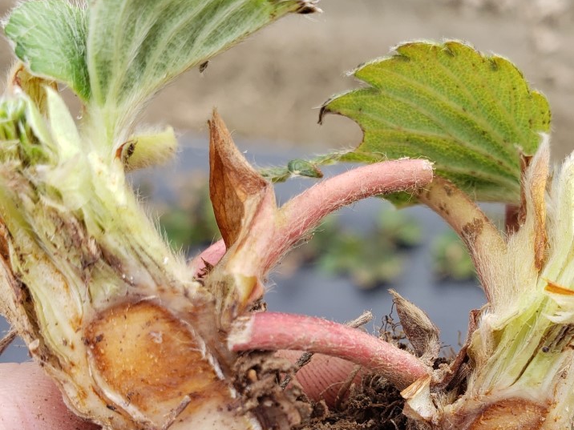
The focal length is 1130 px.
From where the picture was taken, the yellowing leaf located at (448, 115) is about seven inches away.
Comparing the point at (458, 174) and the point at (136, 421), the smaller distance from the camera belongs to the point at (136, 421).
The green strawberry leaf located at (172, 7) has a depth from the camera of six inches.
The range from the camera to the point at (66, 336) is six inches.
